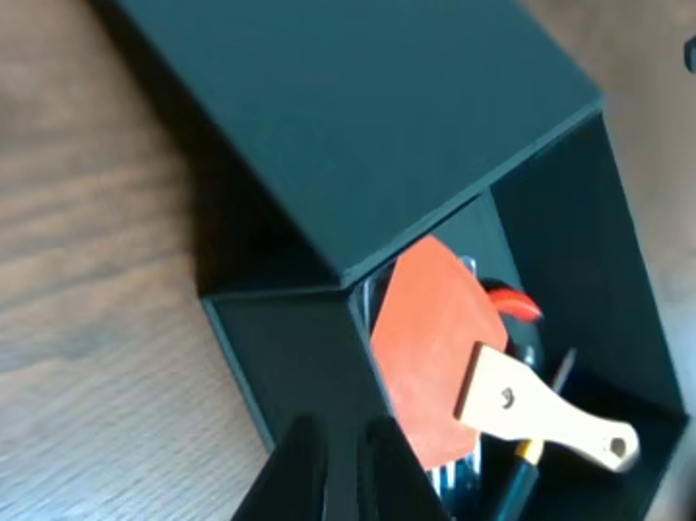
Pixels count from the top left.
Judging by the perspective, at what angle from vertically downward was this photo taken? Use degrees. 43
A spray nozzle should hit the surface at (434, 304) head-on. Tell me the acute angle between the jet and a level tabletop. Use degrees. 81
